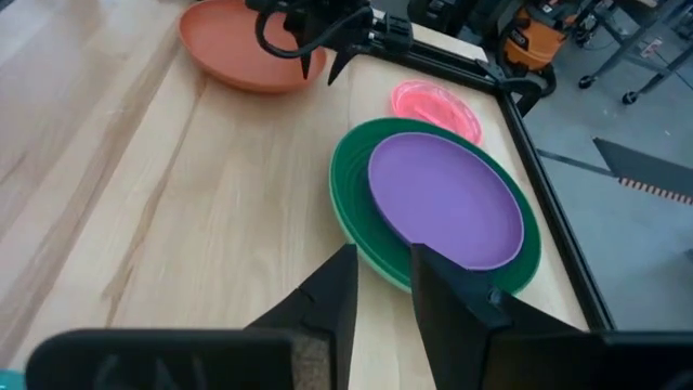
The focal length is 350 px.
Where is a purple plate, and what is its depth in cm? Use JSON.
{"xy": [444, 199], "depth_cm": 41.9}
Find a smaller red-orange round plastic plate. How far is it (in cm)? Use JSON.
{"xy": [425, 102], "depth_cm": 56.3}
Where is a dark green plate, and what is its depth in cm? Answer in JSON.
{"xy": [383, 250], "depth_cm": 32.4}
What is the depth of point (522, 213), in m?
0.41
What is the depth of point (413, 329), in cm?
33.5
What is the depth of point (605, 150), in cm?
249.3
